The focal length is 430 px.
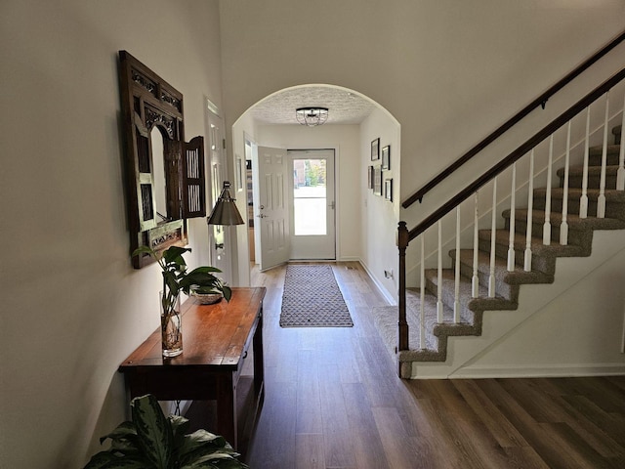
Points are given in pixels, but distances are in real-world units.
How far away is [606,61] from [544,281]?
210cm

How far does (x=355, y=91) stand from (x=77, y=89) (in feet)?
8.71

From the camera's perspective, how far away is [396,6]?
3.59 m

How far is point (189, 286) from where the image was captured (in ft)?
5.66

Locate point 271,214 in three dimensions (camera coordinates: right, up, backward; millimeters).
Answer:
(-657, 324, -7023)

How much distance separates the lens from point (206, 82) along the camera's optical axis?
3.15m

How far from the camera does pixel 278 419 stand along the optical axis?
2521 millimetres

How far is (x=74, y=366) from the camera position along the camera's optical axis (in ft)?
4.34

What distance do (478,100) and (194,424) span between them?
327cm

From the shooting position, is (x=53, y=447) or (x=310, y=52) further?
(x=310, y=52)

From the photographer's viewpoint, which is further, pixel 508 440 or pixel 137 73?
pixel 508 440

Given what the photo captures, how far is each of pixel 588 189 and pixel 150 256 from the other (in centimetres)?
325

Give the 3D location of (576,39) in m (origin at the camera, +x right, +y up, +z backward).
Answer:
(2.19, 1.61, -3.59)

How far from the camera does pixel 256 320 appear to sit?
2314mm

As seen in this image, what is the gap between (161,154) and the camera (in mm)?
2213

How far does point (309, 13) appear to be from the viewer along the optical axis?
3.58 metres

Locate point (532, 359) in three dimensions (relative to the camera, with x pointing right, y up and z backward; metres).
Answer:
(1.53, -0.86, -3.01)

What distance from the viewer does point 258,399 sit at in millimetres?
2621

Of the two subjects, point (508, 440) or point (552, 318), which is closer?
point (508, 440)

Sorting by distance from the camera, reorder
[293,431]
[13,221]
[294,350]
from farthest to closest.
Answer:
[294,350], [293,431], [13,221]

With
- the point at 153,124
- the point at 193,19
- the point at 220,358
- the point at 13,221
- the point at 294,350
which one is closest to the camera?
the point at 13,221

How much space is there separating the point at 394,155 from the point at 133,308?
319cm

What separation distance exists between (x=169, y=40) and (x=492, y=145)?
107 inches
